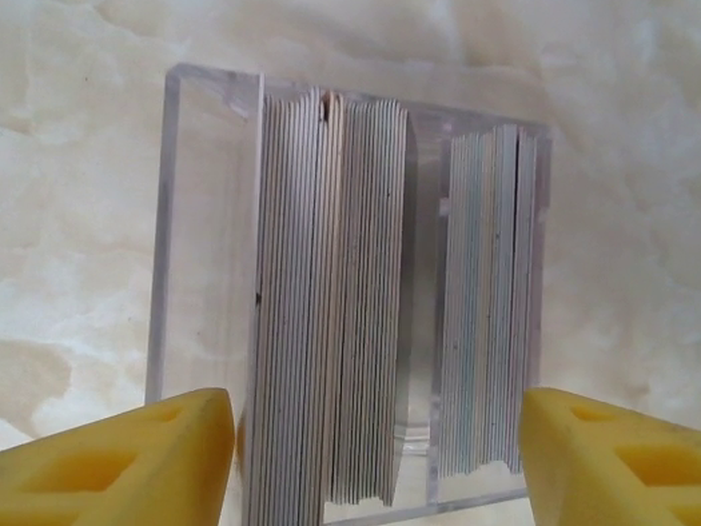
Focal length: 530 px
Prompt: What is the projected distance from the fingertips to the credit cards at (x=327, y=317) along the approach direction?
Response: 1.5 cm

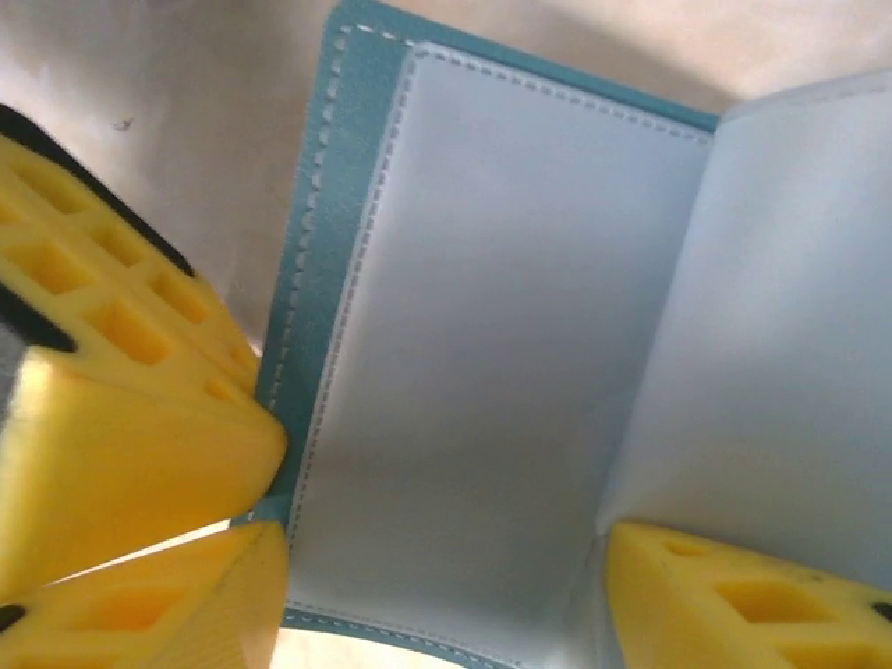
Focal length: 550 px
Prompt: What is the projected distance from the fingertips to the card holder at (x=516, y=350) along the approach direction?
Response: 0.9 cm

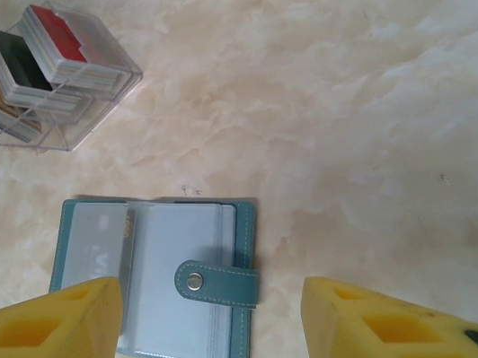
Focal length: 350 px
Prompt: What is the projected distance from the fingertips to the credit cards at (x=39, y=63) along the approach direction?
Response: 20.5 cm

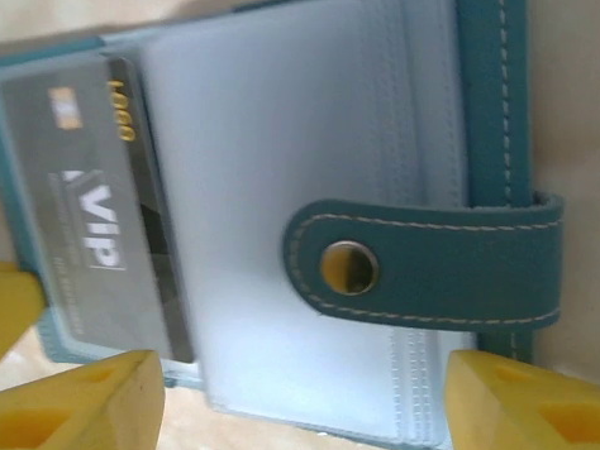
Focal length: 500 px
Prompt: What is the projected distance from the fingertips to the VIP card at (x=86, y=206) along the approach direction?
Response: 5.5 cm

